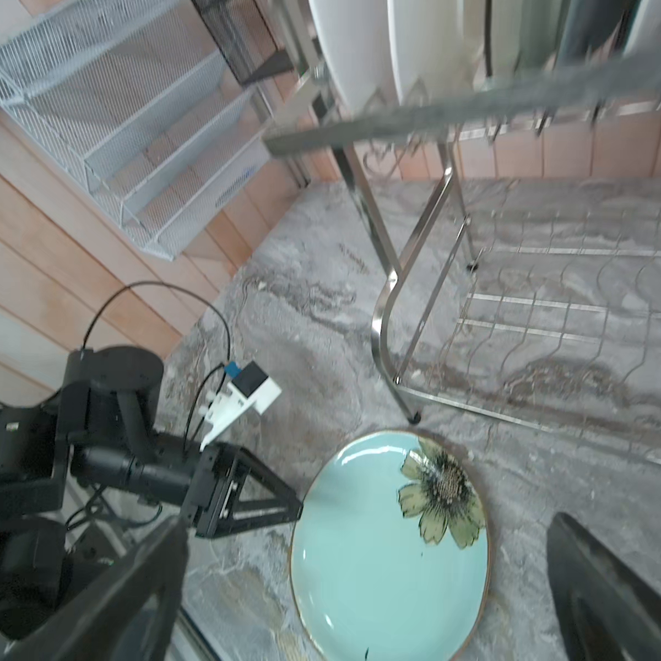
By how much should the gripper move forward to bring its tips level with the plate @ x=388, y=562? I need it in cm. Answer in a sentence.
The approach depth from the fingertips to the plate @ x=388, y=562 is about 16.4 cm.

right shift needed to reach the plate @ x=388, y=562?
yes

